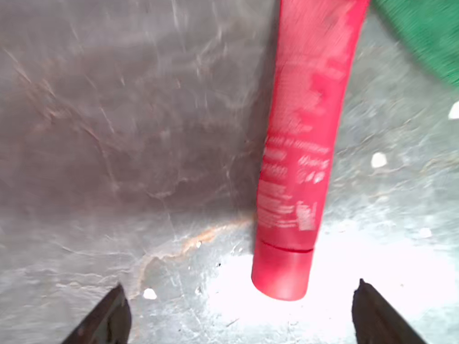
What distance separates the red plastic toothpaste tube at column 324, row 9 from the camera?
(A) 5.9 in
(B) 1.3 in
(C) 3.6 in
(D) 2.1 in
=> A
What left-right shift would put the TCP in line with the red plastic toothpaste tube at column 324, row 9?
(A) 1.6 in to the left
(B) 1.6 in to the right
=> B
How much higher or lower than the tool line is the red plastic toothpaste tube at column 324, row 9, as seen by the wrist camera?
(A) 2.7 in down
(B) 2.7 in up
=> B
